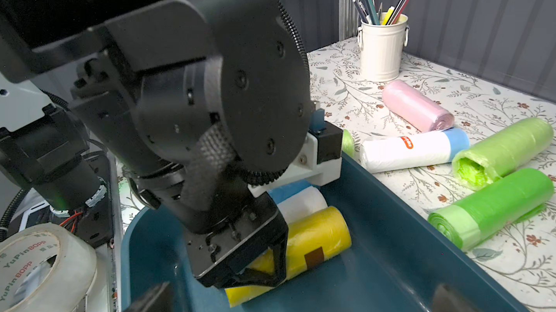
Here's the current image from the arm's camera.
To get the white roll at (6, 277) more centred, should the arm rotate the camera a bit left?
yes
If an outpainting tool extended the scene outward past the yellow roll at (317, 235), away from the white roll at (6, 277), which border would grow, right or left?
right
